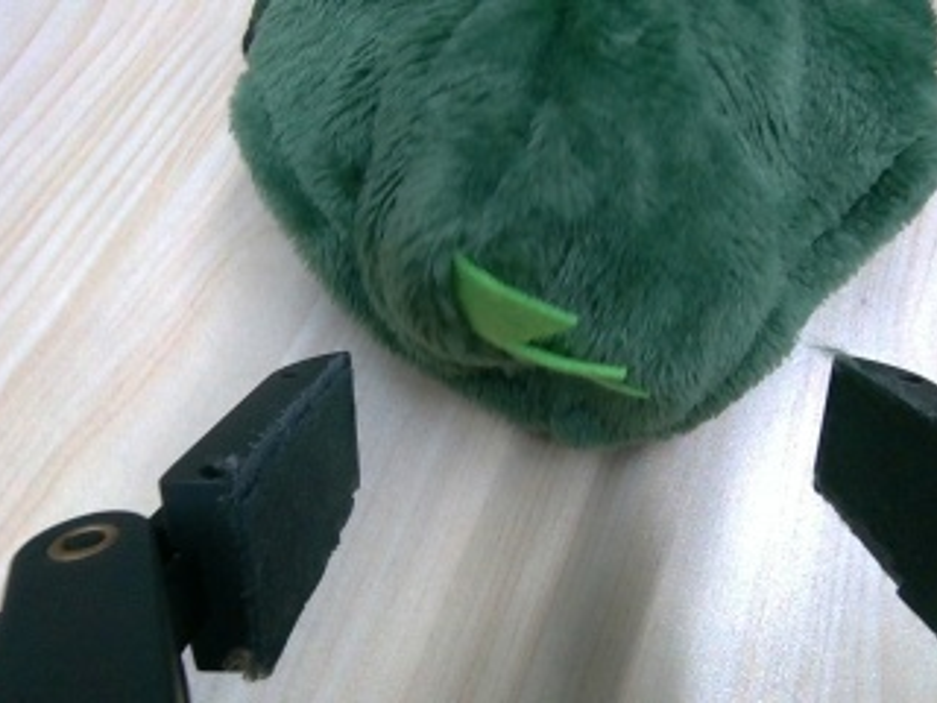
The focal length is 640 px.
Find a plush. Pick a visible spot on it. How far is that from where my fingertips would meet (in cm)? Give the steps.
Where the fingertips would meet: pixel (587, 394), depth ≈ 11.4 cm
Plush: pixel (581, 183), depth ≈ 10.3 cm
Forward = object depth − fingertip depth = 10.3 − 11.4 = -1.1 cm
Right of the fingertips ≈ -0.2 cm
Down from the fingertips ≈ -3.5 cm
Total distance = √(forward² + right² + down²) = √((-1.1)² + (-0.2)² + (-3.5)²) = 3.7 cm
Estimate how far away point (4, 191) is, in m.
0.176
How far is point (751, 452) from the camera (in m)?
0.153
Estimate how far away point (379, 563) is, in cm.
14.3
